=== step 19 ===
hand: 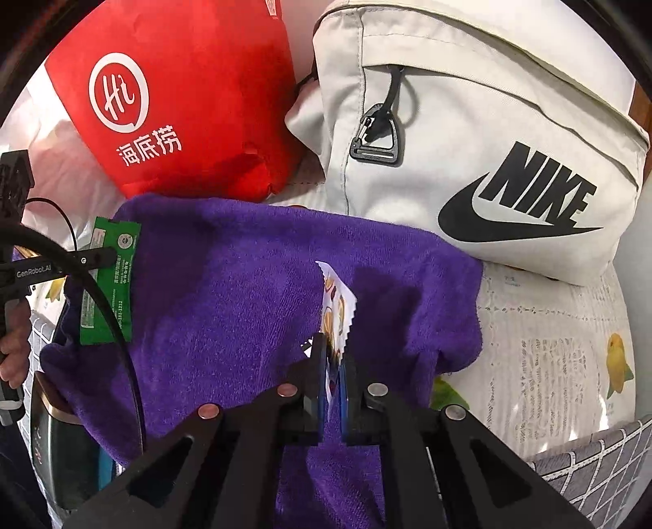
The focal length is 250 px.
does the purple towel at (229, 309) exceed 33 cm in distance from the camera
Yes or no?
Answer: no
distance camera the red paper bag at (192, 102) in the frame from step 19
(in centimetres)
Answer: 12.5
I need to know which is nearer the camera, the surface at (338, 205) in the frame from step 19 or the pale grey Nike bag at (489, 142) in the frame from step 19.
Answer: pale grey Nike bag at (489, 142) in the frame from step 19
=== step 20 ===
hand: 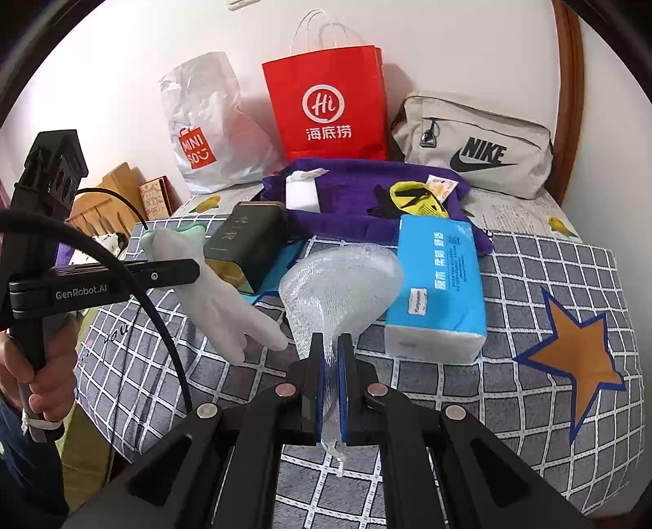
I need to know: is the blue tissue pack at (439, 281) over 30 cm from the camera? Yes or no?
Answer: no
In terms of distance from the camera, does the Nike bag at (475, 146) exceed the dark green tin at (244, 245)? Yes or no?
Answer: yes
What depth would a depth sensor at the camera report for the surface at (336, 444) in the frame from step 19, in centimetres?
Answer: 11.6
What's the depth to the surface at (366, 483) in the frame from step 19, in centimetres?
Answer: 9.4
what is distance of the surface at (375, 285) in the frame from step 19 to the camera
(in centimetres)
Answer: 15.4
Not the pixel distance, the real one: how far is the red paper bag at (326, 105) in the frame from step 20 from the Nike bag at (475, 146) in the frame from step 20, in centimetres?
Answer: 29.9
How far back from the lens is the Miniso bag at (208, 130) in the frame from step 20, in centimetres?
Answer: 39.9
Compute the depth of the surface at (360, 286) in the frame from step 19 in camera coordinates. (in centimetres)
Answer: 15.7
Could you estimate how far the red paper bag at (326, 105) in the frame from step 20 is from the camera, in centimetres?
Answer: 41.1
